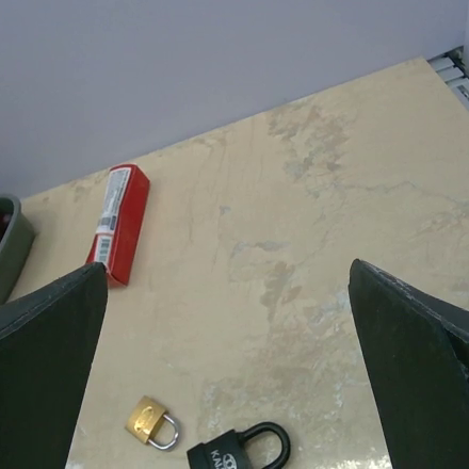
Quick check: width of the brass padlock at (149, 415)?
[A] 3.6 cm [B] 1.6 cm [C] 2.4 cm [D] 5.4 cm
[A] 3.6 cm
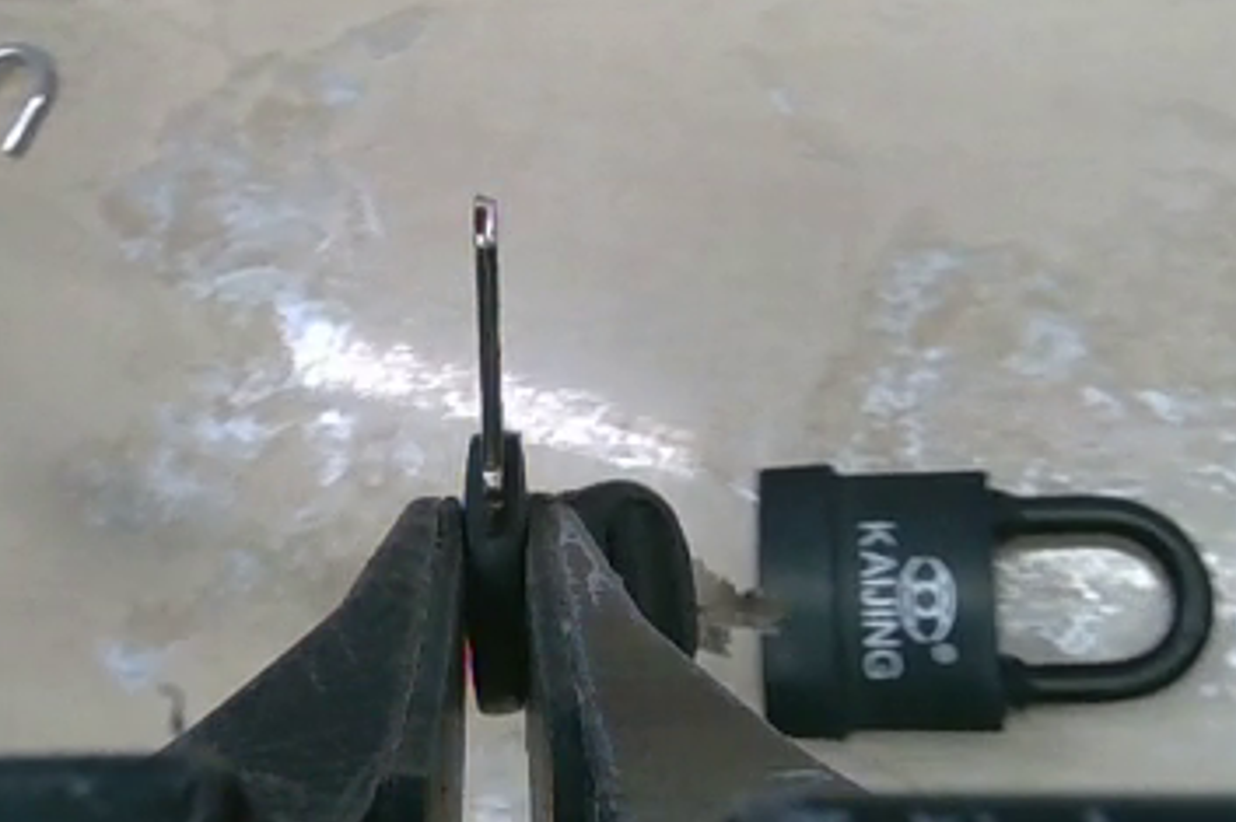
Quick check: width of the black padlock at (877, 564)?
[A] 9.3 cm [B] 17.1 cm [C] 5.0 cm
[C] 5.0 cm
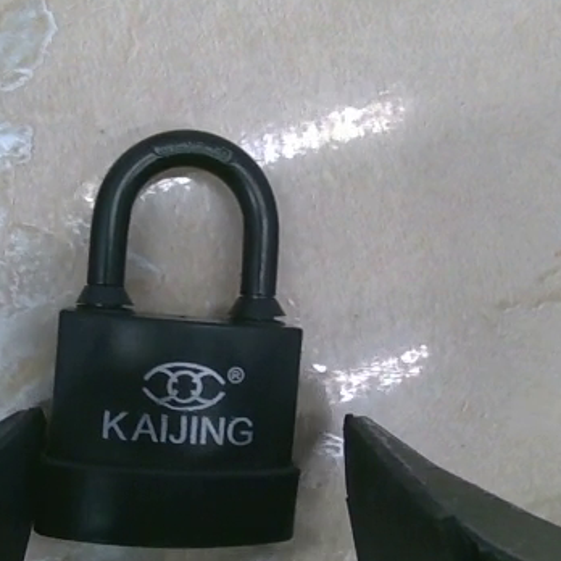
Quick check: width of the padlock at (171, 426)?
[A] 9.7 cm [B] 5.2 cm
[B] 5.2 cm
